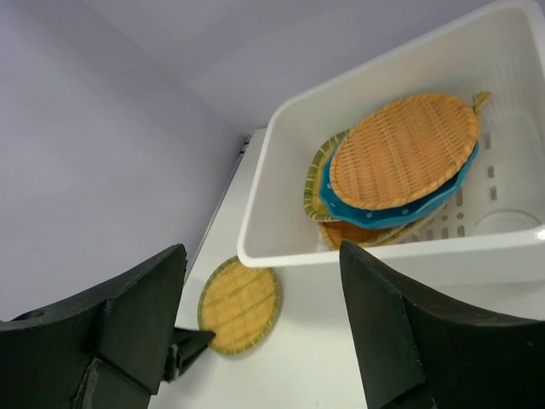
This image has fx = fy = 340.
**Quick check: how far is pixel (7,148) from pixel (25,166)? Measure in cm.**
4.1 cm

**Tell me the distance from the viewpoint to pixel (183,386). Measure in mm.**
623 mm

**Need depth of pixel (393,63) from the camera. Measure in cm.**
42.2 cm

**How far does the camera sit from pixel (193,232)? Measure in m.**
0.857 m

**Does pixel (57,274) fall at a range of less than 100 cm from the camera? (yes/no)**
yes

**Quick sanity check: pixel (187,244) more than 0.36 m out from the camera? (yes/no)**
yes

